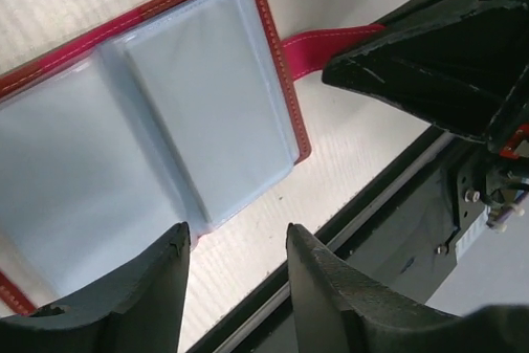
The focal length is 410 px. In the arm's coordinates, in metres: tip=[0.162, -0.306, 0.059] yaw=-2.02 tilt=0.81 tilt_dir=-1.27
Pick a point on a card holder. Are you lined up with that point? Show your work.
Card holder: at (158, 122)
Going straight down, the gripper lands at: (180, 198)
Gap right in the picture ≈ -0.008 m
Gap up in the picture ≈ 0.034 m
Picture right, in the arm's axes = (cos(yaw), sin(yaw)) = (cos(-2.02), sin(-2.02)) = (-0.434, -0.901)
Picture up, in the arm's axes = (-sin(yaw), cos(yaw)) = (0.901, -0.434)
Move = gap right · picture right + gap up · picture up = -0.008 · (-0.434, -0.901) + 0.034 · (0.901, -0.434) = (0.034, -0.008) m
Target = tip + move = (0.162, -0.306) + (0.034, -0.008) = (0.196, -0.314) m
Distance to move = √(0.034² + (-0.008)²) = 0.035 m
Lined up (within 0.02 m)? 0.035 ≥ 0.02, so no
